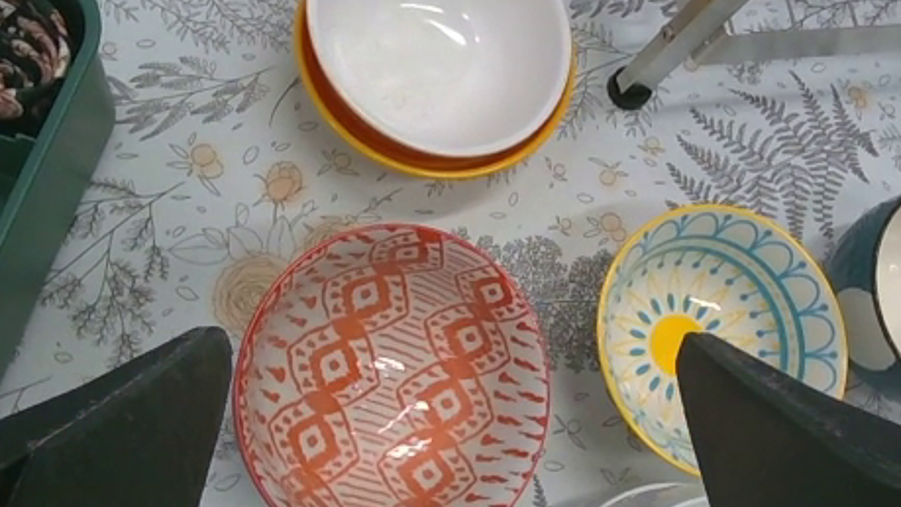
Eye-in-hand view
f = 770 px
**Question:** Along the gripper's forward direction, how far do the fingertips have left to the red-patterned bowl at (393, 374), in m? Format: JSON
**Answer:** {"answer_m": 0.081}

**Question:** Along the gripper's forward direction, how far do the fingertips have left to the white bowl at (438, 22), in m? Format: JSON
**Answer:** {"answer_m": 0.238}

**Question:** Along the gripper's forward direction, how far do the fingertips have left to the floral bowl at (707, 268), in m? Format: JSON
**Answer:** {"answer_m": 0.156}

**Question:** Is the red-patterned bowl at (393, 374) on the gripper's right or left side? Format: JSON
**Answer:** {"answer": "left"}

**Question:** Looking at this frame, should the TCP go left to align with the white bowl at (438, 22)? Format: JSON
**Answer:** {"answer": true}

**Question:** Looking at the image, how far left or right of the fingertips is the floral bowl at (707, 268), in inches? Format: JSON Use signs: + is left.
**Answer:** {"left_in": -4.8}

